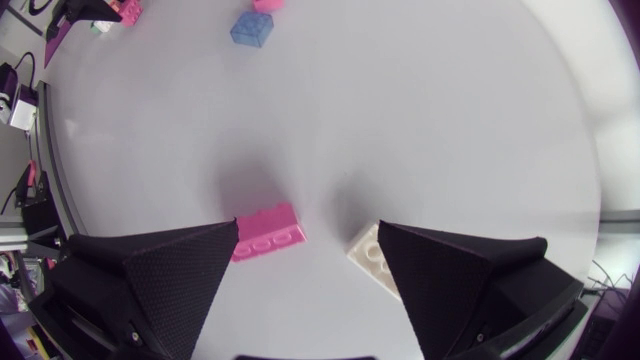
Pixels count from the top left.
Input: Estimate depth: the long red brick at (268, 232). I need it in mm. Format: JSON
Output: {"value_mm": 143}
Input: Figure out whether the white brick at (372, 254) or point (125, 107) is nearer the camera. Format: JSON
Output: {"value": "white brick at (372, 254)"}
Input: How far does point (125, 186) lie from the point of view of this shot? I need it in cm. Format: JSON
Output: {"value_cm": 18.0}
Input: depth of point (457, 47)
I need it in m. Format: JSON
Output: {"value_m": 0.199}
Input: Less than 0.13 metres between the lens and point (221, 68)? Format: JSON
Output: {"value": false}
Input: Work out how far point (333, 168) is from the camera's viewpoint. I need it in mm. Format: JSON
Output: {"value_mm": 182}
